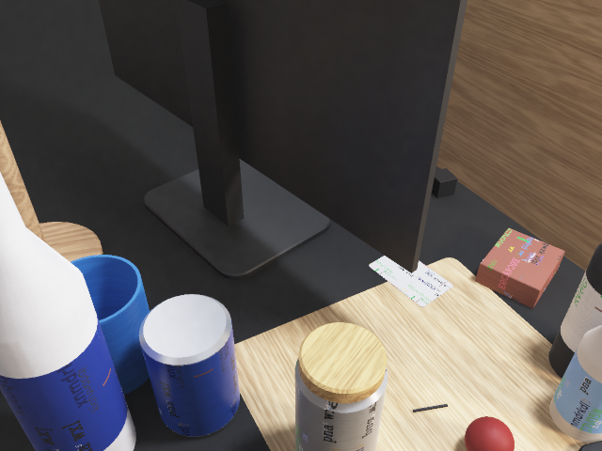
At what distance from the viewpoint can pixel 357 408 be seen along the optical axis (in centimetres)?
37.7

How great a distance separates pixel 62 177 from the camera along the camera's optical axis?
804mm

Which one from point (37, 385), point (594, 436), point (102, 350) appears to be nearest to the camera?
point (37, 385)

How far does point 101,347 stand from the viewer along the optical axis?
40.1 centimetres

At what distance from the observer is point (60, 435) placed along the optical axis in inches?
15.92

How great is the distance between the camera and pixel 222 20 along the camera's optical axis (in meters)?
0.550

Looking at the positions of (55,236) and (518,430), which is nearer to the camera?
(518,430)

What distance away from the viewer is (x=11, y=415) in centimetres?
50.6

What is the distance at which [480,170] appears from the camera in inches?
37.30

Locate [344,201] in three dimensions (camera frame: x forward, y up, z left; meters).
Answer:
(0.540, 0.023, -0.043)

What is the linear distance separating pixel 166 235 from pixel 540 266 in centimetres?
44.7

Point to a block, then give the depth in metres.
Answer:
(444,183), 0.753 metres

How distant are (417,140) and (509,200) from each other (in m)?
0.539

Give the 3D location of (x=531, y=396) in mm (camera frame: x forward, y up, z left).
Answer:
(522, -161, -217)

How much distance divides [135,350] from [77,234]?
0.241 m

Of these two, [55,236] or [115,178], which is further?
[115,178]

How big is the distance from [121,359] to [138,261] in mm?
190

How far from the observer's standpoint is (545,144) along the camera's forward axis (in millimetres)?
814

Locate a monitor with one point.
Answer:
(293, 117)
